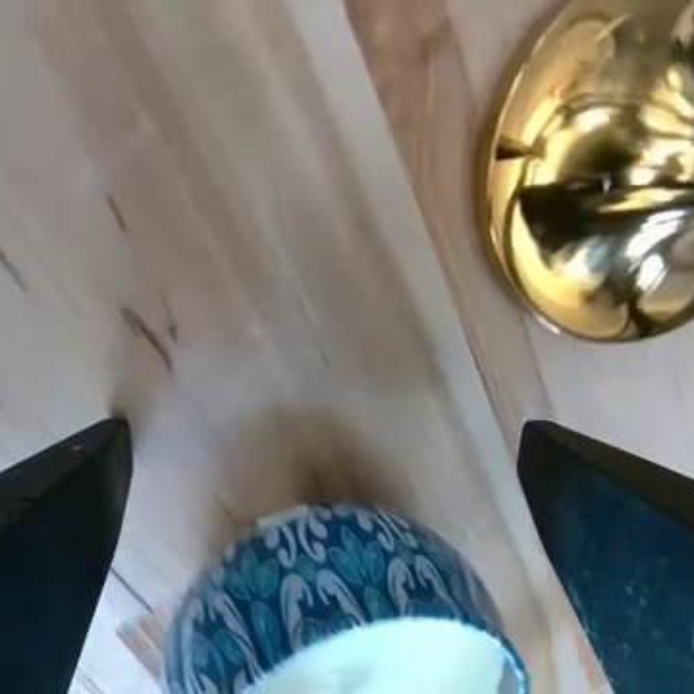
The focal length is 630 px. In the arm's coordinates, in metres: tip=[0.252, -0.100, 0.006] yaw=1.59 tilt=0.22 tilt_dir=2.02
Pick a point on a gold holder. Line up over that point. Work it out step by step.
Gold holder: at (652, 160)
Spot straight below the gripper: (319, 443)
Offset right in the image ~ 0.050 m
Offset up in the image ~ 0.050 m
Image right, in the arm's axes = (cos(yaw), sin(yaw)) = (cos(1.59), sin(1.59)) = (-0.019, 1.000)
Image up, in the arm's axes = (-sin(yaw), cos(yaw)) = (-1.000, -0.019)
Move = offset right * image right + offset up * image up = 0.050 * (-0.019, 1.000) + 0.050 * (-1.000, -0.019) = (-0.051, 0.049) m
Goal = tip + move = (0.252, -0.100) + (-0.051, 0.049) = (0.201, -0.051) m
Length of the move = sqrt((-0.051)**2 + 0.049**2) = 0.071 m
Lined up before the move (within 0.02 m)? 0.071 >= 0.02, so no
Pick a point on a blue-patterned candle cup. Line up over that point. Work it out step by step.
Blue-patterned candle cup: at (344, 585)
Spot straight below the gripper: (319, 443)
Offset right in the image ~ -0.002 m
Offset up in the image ~ -0.013 m
Image right, in the arm's axes = (cos(yaw), sin(yaw)) = (cos(1.59), sin(1.59)) = (-0.019, 1.000)
Image up, in the arm's axes = (-sin(yaw), cos(yaw)) = (-1.000, -0.019)
Move = offset right * image right + offset up * image up = -0.002 * (-0.019, 1.000) + (-0.013) * (-1.000, -0.019) = (0.013, -0.002) m
Goal = tip + move = (0.252, -0.100) + (0.013, -0.002) = (0.265, -0.102) m
Length of the move = sqrt(0.013**2 + (-0.002)**2) = 0.013 m
Lined up before the move (within 0.02 m)? 0.013 < 0.02, so yes
